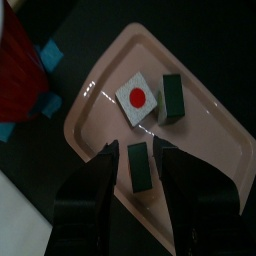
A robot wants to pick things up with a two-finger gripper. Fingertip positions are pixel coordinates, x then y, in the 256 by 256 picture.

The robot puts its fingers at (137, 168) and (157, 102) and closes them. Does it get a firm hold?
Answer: No

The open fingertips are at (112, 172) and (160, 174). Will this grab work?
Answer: Yes

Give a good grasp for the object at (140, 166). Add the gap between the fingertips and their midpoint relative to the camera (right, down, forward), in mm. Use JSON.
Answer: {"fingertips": [[118, 170], [153, 161]], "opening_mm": 43, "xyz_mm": [9, 33, 184]}

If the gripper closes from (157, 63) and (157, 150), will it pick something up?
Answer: Yes

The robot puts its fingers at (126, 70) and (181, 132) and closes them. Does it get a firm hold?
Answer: Yes

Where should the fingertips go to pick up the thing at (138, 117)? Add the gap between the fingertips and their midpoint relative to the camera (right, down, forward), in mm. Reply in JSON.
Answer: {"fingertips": [[148, 76], [156, 132]], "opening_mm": 55, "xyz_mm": [29, -23, 194]}

